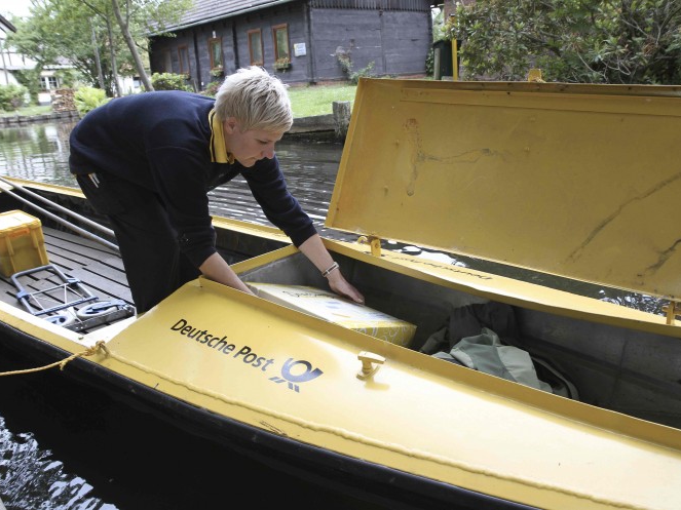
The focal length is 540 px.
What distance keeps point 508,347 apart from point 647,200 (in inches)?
31.6

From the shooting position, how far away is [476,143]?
104 inches

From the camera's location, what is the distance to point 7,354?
147 inches

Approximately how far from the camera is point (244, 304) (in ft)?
7.98

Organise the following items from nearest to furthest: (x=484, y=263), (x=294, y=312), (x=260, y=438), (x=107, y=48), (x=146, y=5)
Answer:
1. (x=260, y=438)
2. (x=294, y=312)
3. (x=484, y=263)
4. (x=146, y=5)
5. (x=107, y=48)

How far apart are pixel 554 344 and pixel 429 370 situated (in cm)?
89

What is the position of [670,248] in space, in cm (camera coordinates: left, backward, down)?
(-129, -215, -2)

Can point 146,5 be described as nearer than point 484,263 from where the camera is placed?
No

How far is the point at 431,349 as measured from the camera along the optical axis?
262 centimetres

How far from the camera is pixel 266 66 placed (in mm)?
20513

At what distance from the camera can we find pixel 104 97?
25.1 m

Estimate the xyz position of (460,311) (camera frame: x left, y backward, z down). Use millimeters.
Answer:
(-569, -2580, 268)

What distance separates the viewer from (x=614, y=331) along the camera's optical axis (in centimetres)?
238

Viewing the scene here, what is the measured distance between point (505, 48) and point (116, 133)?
17.6 ft

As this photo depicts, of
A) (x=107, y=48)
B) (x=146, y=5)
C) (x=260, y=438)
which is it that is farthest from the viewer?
(x=107, y=48)

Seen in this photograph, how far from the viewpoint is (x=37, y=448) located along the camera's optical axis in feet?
9.84

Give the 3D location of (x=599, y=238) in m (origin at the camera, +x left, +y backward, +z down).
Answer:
(-1.09, -2.31, -0.07)

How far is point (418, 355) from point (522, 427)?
0.44 metres

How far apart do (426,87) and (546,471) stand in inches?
72.5

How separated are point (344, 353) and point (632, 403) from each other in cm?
129

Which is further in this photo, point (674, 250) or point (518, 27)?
point (518, 27)

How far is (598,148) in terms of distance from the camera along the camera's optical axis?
228 cm

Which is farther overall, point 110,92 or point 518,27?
point 110,92
